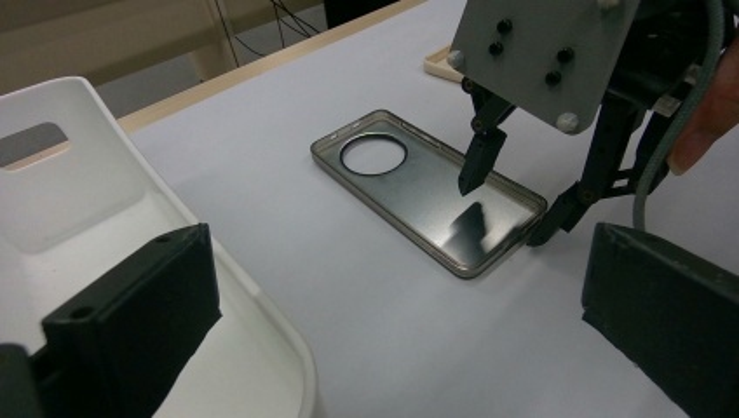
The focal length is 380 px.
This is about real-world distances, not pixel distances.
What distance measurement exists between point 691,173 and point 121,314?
334mm

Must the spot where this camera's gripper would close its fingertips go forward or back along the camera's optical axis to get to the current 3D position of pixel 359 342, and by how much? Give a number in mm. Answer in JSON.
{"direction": "forward", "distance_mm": 79}

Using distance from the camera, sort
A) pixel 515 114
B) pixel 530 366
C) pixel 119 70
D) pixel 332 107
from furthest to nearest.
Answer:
pixel 119 70 > pixel 332 107 > pixel 515 114 > pixel 530 366

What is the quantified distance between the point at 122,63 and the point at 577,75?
1.681 m

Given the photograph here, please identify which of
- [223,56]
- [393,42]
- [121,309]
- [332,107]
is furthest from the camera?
[223,56]

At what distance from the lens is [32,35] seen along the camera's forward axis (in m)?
1.201

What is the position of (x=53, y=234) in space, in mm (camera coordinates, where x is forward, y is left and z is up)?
(263, 222, -17)

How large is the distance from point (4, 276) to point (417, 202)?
277 millimetres

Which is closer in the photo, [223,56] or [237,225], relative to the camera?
[237,225]

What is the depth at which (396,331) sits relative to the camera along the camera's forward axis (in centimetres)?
19.5

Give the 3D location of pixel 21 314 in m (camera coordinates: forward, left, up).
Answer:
(0.225, 0.208, -0.063)

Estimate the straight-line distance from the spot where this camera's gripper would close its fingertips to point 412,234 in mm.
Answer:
131

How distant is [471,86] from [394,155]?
105 millimetres

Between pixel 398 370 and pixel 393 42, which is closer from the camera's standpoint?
pixel 398 370

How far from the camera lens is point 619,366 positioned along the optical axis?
17.3 cm

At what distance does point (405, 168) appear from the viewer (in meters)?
0.293

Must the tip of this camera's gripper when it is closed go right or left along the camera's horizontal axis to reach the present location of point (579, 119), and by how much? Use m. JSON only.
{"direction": "right", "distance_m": 0.059}

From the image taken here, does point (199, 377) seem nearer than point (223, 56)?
Yes

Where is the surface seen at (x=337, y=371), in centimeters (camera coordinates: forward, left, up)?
(18.3, 1.5, -7.9)

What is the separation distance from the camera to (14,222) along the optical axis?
0.250 meters

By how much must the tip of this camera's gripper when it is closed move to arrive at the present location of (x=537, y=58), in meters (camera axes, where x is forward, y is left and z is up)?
(0.011, -0.046, 0.058)

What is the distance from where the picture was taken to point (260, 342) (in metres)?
0.196

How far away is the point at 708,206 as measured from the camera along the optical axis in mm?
238

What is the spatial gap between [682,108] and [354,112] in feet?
0.869

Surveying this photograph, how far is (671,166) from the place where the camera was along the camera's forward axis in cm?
15.9

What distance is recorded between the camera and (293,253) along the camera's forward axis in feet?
0.788
